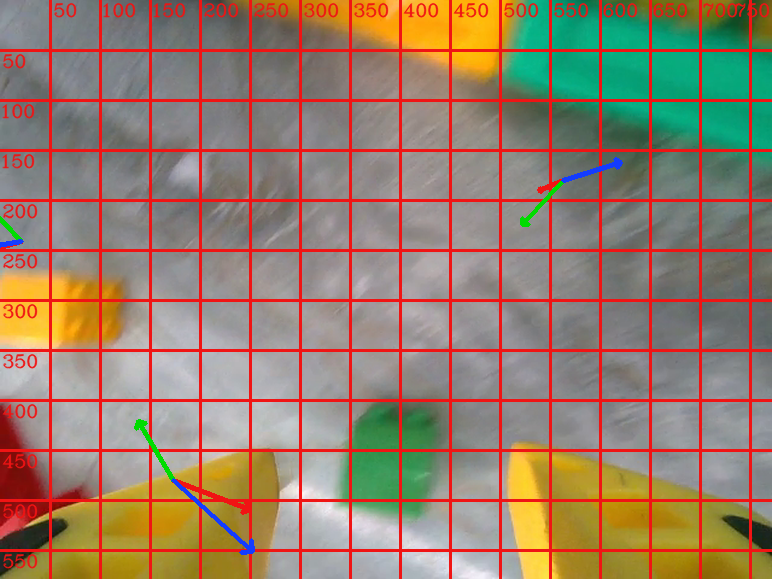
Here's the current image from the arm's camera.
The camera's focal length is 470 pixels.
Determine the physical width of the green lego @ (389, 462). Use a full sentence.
From the image, the width of the green lego @ (389, 462) is estimated at 3.4 cm.
